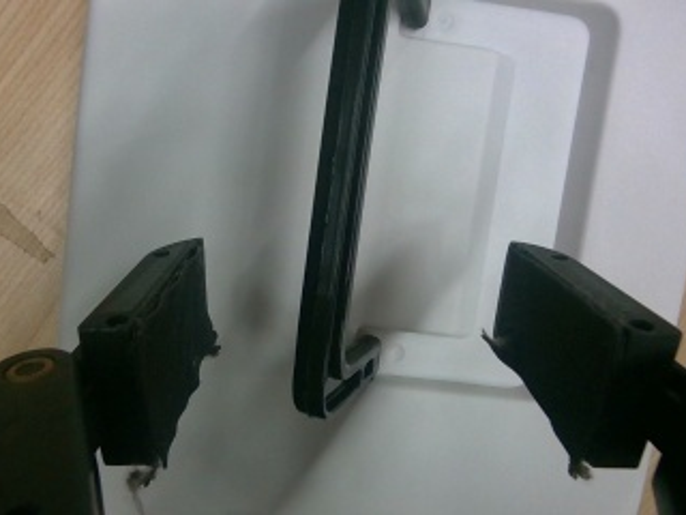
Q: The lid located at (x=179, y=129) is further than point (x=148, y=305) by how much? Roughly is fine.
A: 7 centimeters
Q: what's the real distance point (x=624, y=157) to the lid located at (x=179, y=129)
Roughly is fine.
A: 15 centimeters
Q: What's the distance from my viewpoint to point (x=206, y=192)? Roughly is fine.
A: 15 centimeters
